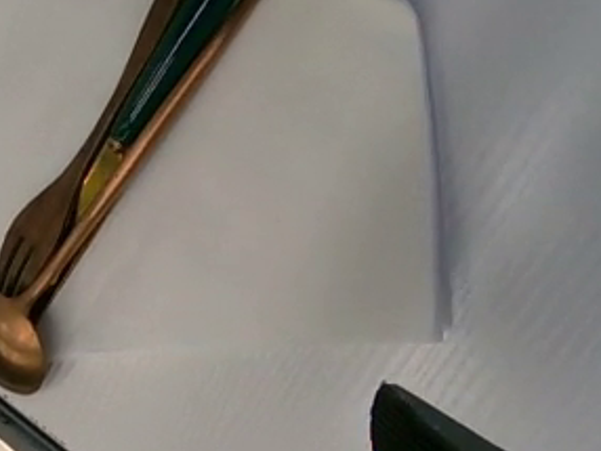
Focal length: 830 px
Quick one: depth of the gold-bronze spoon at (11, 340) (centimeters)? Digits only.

33.0

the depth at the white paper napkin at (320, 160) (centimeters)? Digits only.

30.0

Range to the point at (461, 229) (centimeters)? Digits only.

28.7

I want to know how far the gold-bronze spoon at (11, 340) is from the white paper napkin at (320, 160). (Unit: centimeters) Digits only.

14.9

